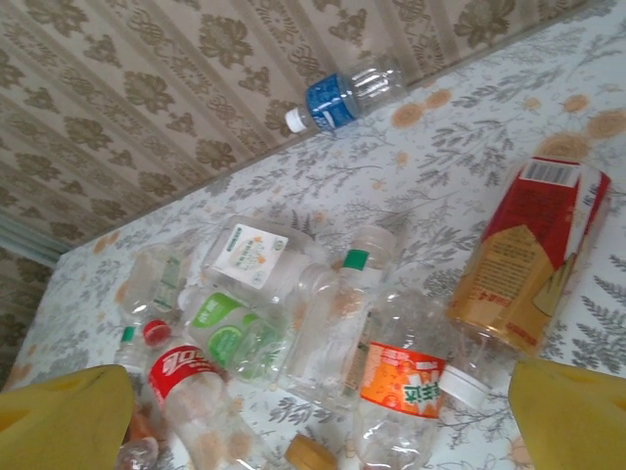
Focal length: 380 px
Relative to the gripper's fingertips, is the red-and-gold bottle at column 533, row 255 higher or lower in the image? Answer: higher
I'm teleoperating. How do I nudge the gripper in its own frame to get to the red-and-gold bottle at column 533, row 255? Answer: right: 142 millimetres, then down: 45 millimetres, then forward: 148 millimetres
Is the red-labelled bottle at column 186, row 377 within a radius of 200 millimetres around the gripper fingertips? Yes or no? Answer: no
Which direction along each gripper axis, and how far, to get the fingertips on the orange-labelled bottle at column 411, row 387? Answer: right: 65 millimetres, then down: 132 millimetres, then forward: 121 millimetres
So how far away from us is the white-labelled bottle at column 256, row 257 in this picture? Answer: approx. 406 millimetres
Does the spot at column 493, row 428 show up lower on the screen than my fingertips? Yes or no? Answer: yes
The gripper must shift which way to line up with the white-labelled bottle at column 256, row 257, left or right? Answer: left
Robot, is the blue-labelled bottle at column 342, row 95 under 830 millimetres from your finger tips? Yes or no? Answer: yes
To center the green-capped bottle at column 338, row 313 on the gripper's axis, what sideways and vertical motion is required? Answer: right: 20 millimetres, then down: 126 millimetres
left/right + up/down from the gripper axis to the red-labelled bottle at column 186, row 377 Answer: left: 124 millimetres, then down: 207 millimetres
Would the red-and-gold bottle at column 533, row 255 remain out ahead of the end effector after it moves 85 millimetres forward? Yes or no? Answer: yes
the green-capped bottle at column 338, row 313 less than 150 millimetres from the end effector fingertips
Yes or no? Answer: no
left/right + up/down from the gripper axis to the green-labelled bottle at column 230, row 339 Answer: left: 80 millimetres, then down: 170 millimetres
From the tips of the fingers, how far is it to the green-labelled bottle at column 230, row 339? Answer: approx. 286 millimetres
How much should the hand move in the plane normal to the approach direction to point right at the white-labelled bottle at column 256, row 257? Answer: left: 62 millimetres, then down: 122 millimetres
